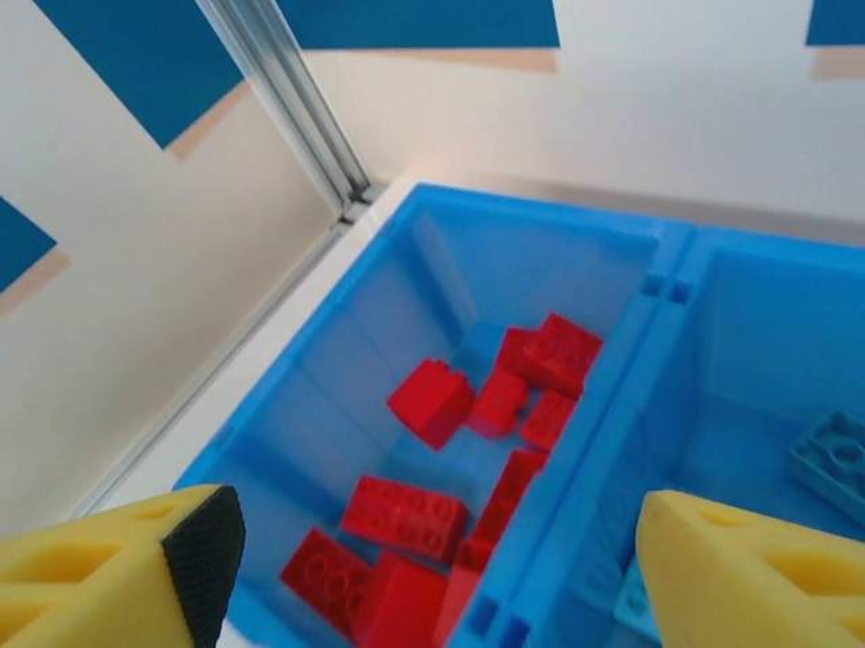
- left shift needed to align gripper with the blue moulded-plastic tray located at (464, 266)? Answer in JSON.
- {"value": false}
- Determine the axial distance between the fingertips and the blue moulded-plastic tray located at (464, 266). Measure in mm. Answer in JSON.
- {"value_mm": 235}
